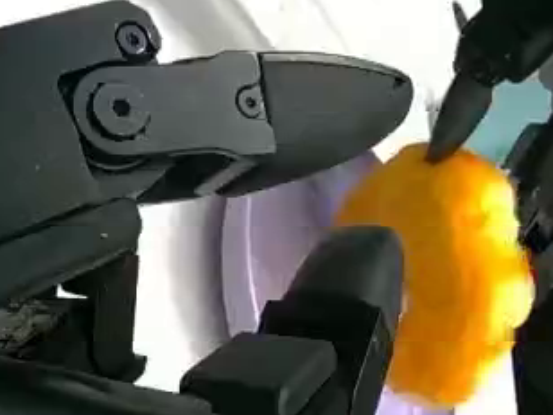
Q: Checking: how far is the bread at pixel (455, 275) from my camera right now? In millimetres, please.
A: 236mm
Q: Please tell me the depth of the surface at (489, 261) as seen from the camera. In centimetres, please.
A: 23.4cm
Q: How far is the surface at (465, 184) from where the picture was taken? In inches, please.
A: 9.8in
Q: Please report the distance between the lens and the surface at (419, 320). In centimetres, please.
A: 24.6cm
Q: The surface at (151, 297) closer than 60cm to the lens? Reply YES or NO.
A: YES
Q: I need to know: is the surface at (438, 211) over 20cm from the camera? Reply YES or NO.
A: YES
